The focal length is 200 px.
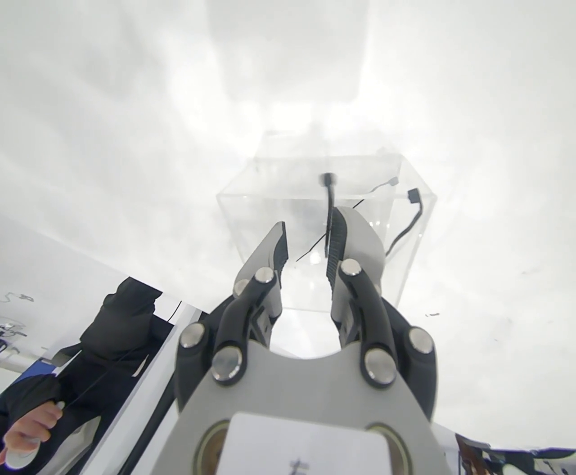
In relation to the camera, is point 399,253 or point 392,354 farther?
point 399,253

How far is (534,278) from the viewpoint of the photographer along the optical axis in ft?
0.484

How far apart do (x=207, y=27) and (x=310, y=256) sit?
148 mm

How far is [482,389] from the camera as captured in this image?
0.273 metres

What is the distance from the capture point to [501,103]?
0.301 feet

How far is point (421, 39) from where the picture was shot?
0.274 ft

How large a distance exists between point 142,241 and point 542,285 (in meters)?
0.331

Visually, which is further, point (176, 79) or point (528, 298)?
point (528, 298)

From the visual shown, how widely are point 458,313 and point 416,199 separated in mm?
137

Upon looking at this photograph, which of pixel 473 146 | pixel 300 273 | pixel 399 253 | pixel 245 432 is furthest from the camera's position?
pixel 300 273

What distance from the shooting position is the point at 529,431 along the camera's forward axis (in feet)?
1.142

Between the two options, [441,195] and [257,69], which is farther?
[441,195]

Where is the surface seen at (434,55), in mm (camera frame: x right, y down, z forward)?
(55, -71, 86)

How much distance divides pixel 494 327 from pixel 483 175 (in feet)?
0.547

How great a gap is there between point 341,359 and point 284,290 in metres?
0.147

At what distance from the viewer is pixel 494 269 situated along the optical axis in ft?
0.485

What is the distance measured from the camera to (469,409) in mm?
323

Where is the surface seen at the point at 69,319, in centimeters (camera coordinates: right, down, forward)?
(-239.1, 99.3, 202.8)

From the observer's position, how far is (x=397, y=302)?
0.188m

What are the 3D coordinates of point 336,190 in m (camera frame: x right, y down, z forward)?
(0.020, -0.020, 0.128)

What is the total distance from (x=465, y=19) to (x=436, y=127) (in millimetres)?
39

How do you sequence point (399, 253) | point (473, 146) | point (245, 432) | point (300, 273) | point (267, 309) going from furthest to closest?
1. point (300, 273)
2. point (399, 253)
3. point (473, 146)
4. point (267, 309)
5. point (245, 432)

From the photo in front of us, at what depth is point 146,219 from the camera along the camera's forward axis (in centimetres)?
16.7
